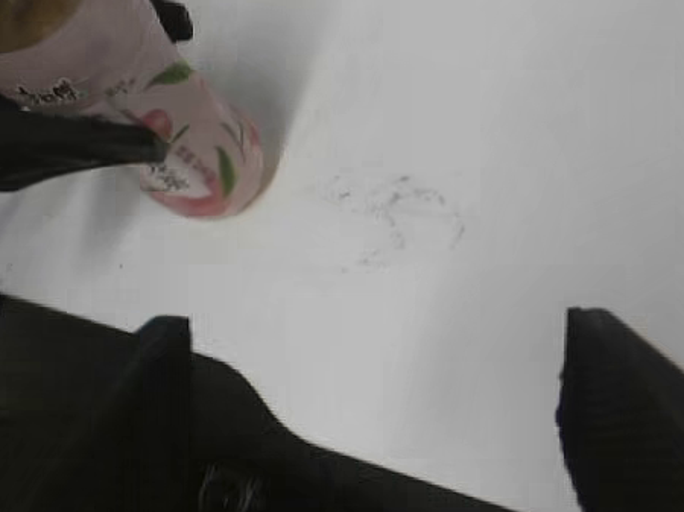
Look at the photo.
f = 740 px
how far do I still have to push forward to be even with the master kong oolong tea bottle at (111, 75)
Roughly 16.8 centimetres
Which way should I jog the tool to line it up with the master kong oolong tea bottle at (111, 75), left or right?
Left
